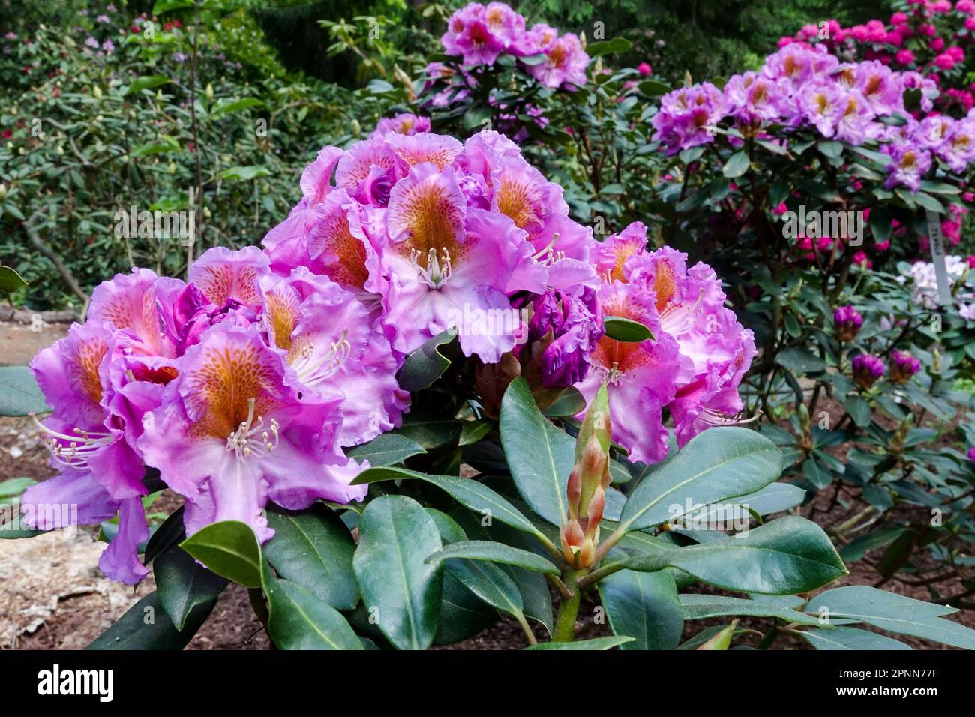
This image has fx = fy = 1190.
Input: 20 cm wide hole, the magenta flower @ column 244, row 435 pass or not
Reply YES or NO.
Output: YES.
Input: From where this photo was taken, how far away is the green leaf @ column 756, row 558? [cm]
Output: 53.1 cm.
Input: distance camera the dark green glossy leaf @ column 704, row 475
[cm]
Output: 59.6 cm.
